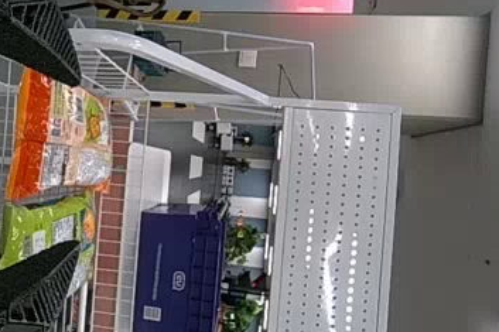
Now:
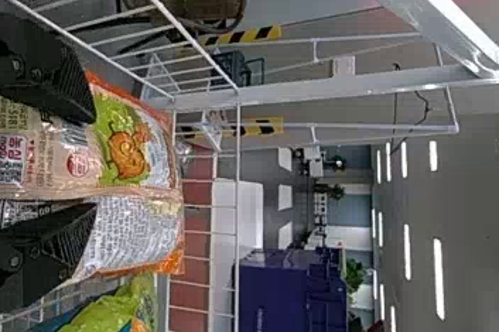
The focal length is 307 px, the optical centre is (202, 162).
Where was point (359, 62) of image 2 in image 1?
[260, 57]
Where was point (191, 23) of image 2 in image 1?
[118, 5]
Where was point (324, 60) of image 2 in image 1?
[232, 50]
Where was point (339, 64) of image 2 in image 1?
[245, 55]
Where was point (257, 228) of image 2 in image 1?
[163, 187]
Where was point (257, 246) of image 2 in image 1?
[163, 201]
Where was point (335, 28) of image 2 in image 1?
[245, 24]
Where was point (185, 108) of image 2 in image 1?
[116, 96]
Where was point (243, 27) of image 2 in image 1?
[168, 7]
